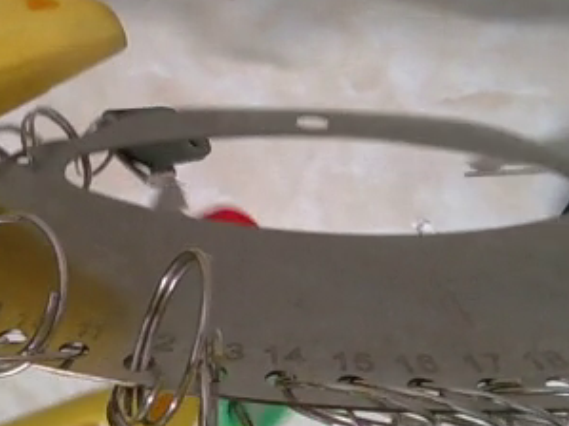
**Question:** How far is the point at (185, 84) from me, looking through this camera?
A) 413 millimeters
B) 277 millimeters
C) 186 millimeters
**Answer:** B

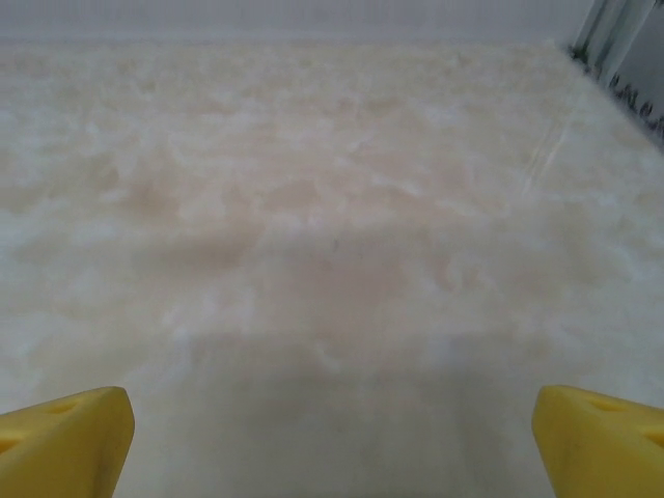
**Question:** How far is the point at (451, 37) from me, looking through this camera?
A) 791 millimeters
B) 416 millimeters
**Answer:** B

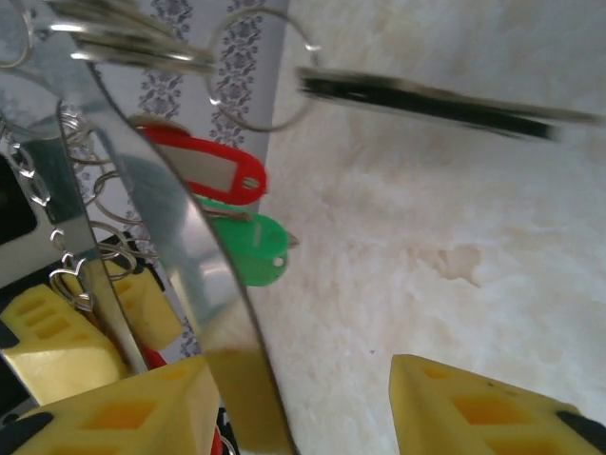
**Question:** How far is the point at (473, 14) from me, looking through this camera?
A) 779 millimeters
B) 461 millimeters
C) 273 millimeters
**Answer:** C

